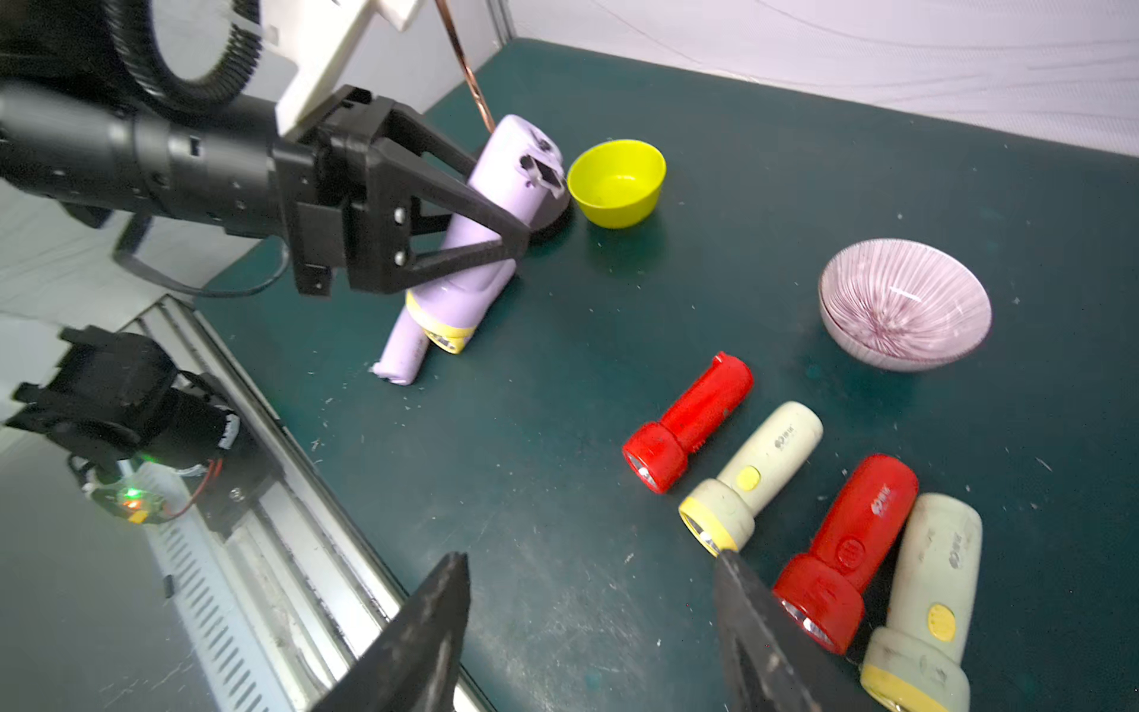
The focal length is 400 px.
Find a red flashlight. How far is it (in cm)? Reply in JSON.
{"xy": [658, 448], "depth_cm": 30.4}
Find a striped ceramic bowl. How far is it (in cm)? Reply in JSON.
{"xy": [903, 302], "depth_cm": 35.0}
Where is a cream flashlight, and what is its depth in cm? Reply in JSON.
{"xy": [915, 678], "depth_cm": 21.2}
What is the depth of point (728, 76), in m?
0.61
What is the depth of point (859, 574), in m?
0.24
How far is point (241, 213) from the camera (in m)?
0.18
